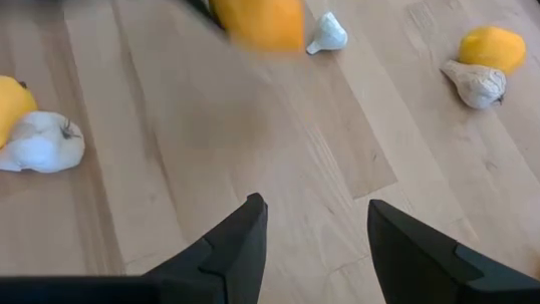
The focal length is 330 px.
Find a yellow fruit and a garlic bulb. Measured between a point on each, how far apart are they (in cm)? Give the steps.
Yellow fruit: at (0, 100), depth ≈ 22.7 cm
Garlic bulb: at (42, 148), depth ≈ 22.3 cm
Offset in the image plane ≈ 4.7 cm
Depth offset = 22.7 − 22.3 = 0.4 cm
Straight-line distance = √(offset in the image plane² + depth offset²) = √(4.7² + 0.4²) = 4.7 cm
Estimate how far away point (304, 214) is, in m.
0.271
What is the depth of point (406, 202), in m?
0.289
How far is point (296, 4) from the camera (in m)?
0.204
